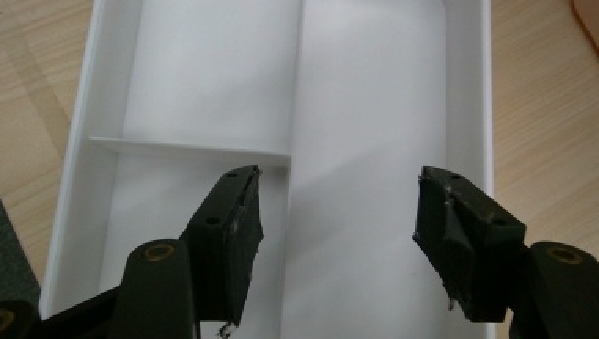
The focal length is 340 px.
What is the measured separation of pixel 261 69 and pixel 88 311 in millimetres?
129

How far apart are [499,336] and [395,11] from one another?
0.547 feet

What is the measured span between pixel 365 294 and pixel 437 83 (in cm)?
11.0

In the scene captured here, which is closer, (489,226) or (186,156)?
(489,226)

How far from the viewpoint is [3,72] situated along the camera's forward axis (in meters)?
0.157

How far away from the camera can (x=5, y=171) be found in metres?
0.150

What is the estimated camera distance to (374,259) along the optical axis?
0.509 ft

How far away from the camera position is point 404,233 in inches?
6.22

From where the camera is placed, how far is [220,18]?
6.70 inches

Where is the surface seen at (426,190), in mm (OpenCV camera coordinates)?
(36, 6, 95)

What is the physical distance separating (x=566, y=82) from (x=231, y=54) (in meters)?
0.176

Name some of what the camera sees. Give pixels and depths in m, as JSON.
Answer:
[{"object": "white divided tray", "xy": [371, 82], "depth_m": 0.170}]

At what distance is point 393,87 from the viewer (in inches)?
6.70

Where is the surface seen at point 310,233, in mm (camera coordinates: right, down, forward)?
(5, 29, 156)

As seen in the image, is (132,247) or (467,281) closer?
(467,281)

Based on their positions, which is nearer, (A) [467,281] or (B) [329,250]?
(A) [467,281]

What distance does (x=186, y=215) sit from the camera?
0.153m

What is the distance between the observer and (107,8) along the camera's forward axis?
0.463ft
